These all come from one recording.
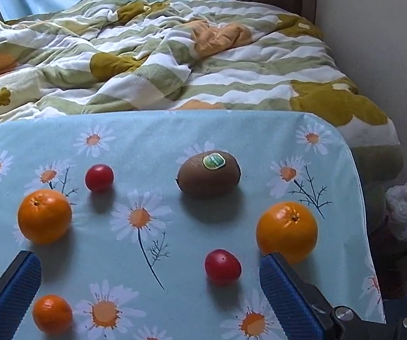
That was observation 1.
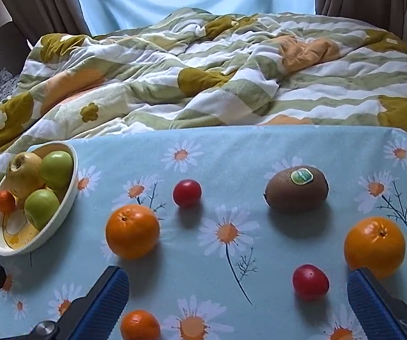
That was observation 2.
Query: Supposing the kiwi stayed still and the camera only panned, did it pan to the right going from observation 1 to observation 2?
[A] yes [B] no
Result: [B]
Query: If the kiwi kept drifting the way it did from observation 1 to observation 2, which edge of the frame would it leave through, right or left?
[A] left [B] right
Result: [B]
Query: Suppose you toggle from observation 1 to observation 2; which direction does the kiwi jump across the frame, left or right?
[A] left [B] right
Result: [B]
